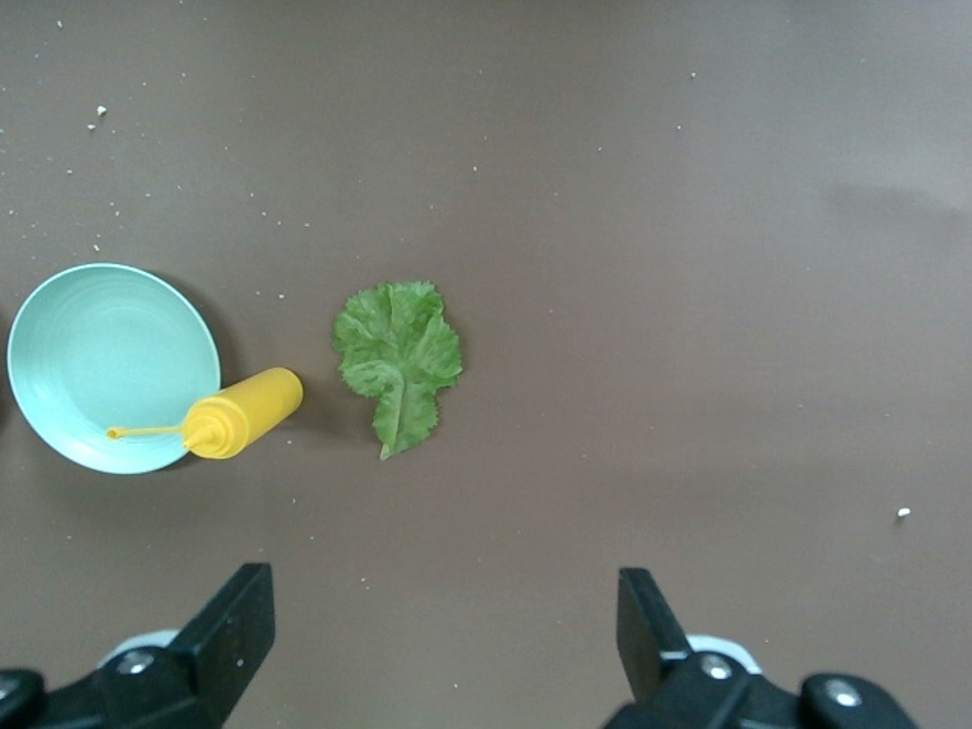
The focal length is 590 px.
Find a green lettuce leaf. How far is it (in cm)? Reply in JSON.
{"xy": [397, 342], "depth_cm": 54.8}
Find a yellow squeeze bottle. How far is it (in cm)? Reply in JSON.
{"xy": [234, 416], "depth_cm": 42.6}
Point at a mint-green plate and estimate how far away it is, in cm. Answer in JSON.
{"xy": [110, 348], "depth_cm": 55.9}
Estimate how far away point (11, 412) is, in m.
0.576
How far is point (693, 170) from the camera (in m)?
0.529
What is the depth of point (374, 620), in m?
0.606
